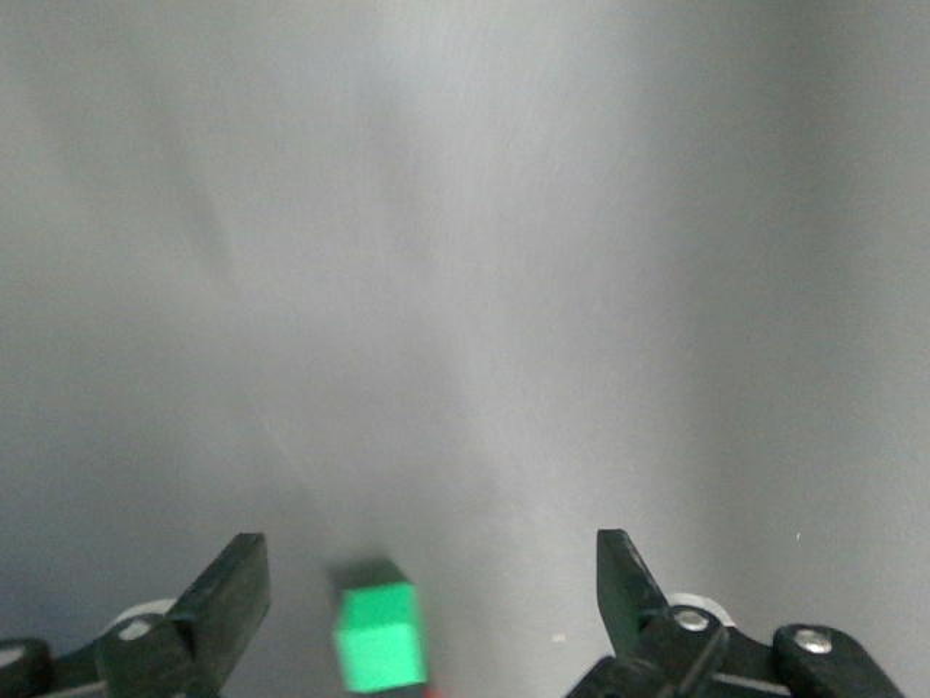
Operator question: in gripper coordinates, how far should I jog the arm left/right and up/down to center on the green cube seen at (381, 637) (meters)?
Left 0.035 meters, down 0.094 meters
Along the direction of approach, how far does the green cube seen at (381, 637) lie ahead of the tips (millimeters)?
116 millimeters
